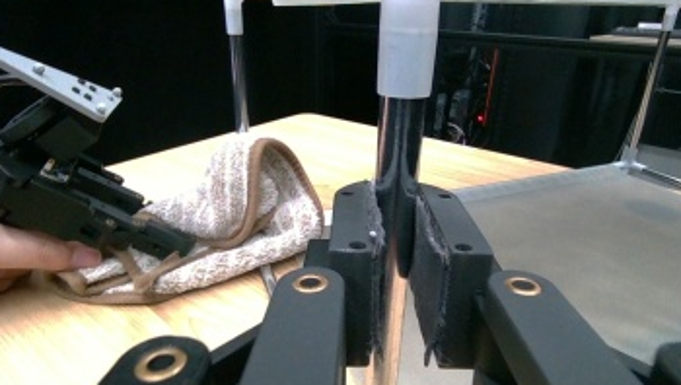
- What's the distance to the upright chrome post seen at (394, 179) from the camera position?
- 9 cm
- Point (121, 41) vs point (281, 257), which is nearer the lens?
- Point (281, 257)
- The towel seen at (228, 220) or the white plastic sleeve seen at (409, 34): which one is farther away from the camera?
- The towel
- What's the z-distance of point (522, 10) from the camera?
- 177 cm
